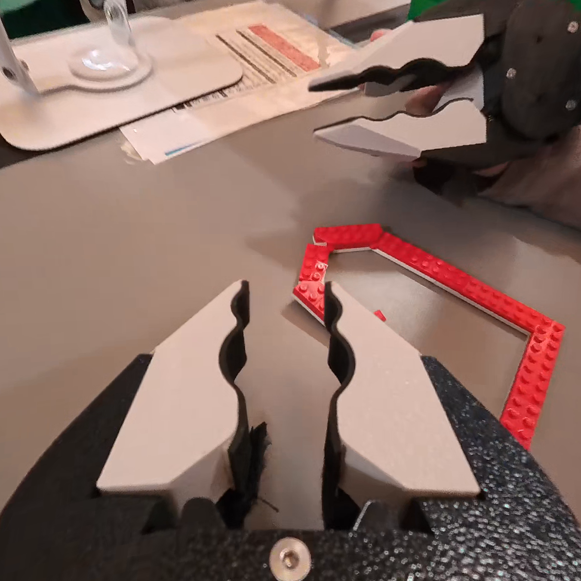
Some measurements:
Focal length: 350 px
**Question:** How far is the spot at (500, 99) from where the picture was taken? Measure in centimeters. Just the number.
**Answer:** 21.5

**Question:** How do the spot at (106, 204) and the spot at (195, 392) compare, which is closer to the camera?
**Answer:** spot at (195, 392)

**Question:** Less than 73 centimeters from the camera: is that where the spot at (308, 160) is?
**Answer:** Yes.

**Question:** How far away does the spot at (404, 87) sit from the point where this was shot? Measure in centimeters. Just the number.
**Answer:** 25.0

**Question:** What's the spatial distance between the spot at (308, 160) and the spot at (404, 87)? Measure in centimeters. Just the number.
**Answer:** 8.7

